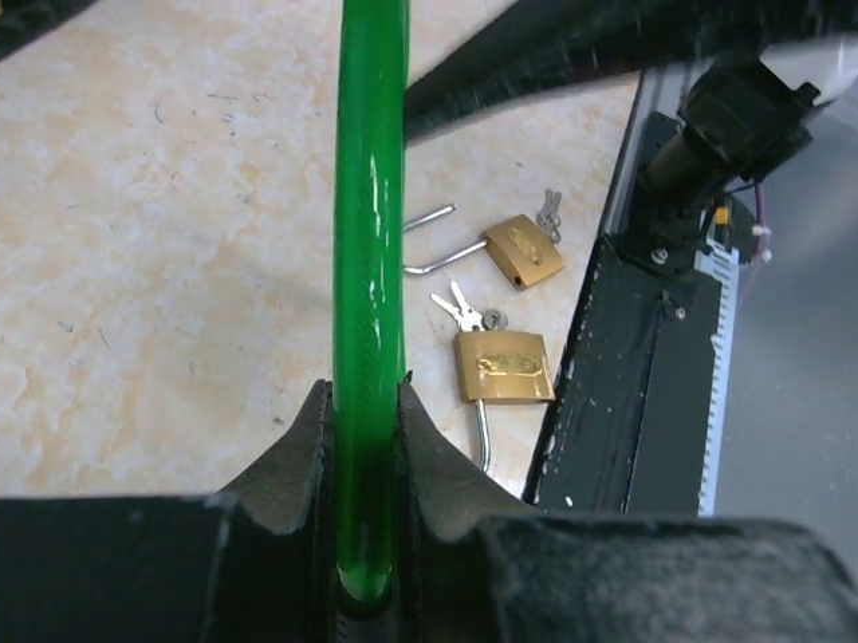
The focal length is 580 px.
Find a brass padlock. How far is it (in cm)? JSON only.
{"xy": [526, 255], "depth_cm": 45.2}
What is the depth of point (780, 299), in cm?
51.7
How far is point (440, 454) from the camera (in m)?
0.09
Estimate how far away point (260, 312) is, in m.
0.40
